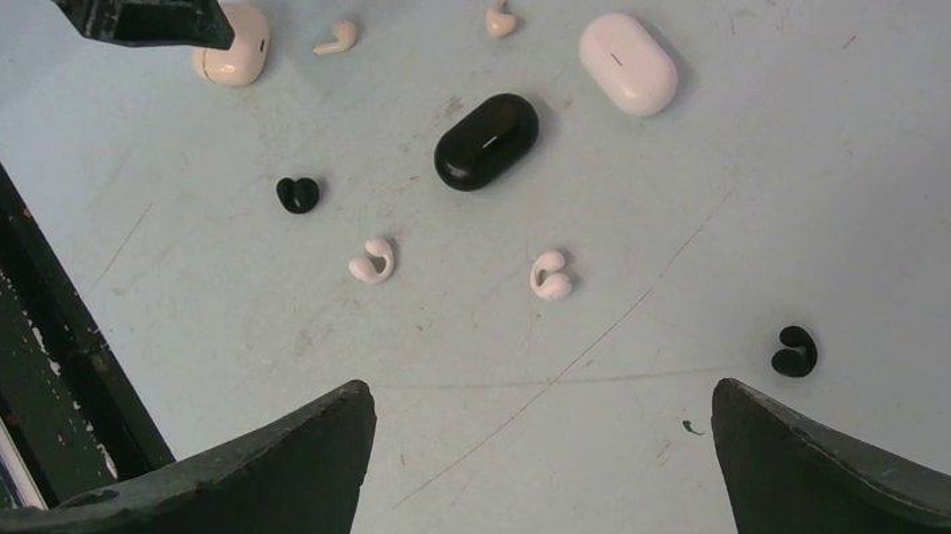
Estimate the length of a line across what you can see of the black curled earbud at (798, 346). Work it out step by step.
Real size ≈ 2.6 cm
Edge pixels: (789, 376), (804, 328)
Size in the image = √((804 − 789)² + (376 − 328)²) = 50 px
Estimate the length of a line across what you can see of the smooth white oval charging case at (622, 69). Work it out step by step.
Real size ≈ 4.0 cm
Edge pixels: (600, 88), (656, 41)
Size in the image = √((656 − 600)² + (88 − 41)²) = 73 px
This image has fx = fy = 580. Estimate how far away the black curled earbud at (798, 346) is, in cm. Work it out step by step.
Depth = focal length × real size / size in the image = 580 × 2.6 / 50 = 30.2 cm
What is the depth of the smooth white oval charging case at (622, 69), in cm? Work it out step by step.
Depth = focal length × real size / size in the image = 580 × 4.0 / 73 = 31.8 cm
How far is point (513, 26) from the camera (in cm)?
35.6
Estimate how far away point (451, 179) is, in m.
0.332
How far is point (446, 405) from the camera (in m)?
0.328
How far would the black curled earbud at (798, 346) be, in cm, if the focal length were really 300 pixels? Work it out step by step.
Depth = focal length × real size / size in the image = 300 × 2.6 / 50 = 15.6 cm
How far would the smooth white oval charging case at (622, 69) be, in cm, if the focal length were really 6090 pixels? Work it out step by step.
Depth = focal length × real size / size in the image = 6090 × 4.0 / 73 = 333.7 cm
